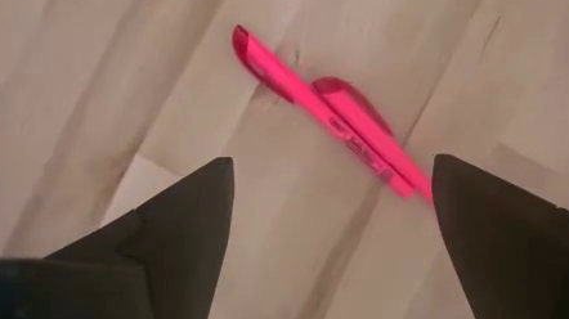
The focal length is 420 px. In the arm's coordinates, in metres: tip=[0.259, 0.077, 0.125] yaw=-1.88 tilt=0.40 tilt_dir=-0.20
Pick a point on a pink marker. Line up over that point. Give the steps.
Pink marker: pixel (330, 99)
Where the gripper would land: (325, 141)
Gap right in the image ≈ 0.003 m
Gap up in the image ≈ 0.024 m
Image right, in the arm's axes = (cos(yaw), sin(yaw)) = (cos(-1.88), sin(-1.88)) = (-0.304, -0.953)
Image up, in the arm's axes = (-sin(yaw), cos(yaw)) = (0.953, -0.304)
Move = gap right * image right + gap up * image up = 0.003 * (-0.304, -0.953) + 0.024 * (0.953, -0.304) = (0.022, -0.010) m
Target = tip + move = (0.259, 0.077) + (0.022, -0.010) = (0.281, 0.067) m
Distance to move = sqrt(0.022^2 + (-0.010)^2) = 0.024 m
Lined up to begin with (within 0.02 m)? 0.024 >= 0.02, so no
